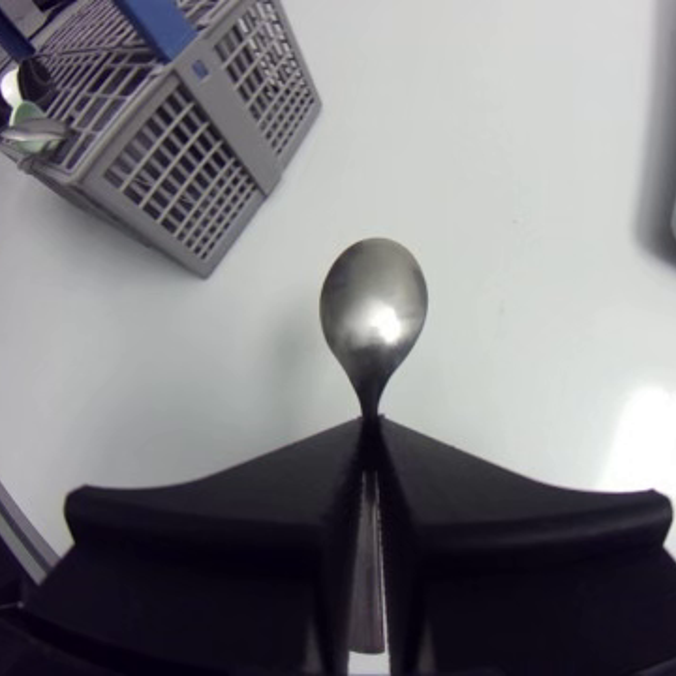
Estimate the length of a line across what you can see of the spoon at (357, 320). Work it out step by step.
Actual size: about 2.8 cm
Edges: (320, 302), (412, 348)
Apparent size = sqrt((412 - 320)^2 + (348 - 302)^2) = 103 px
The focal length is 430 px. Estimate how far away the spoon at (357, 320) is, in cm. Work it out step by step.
Distance = focal length * actual size / apparent size = 430 * 2.8 / 103 = 11.7 cm
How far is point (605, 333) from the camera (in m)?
0.190
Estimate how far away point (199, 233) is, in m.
0.219
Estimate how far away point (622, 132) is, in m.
0.222
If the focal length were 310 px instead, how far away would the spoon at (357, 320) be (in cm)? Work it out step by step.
Distance = focal length * actual size / apparent size = 310 * 2.8 / 103 = 8.4 cm
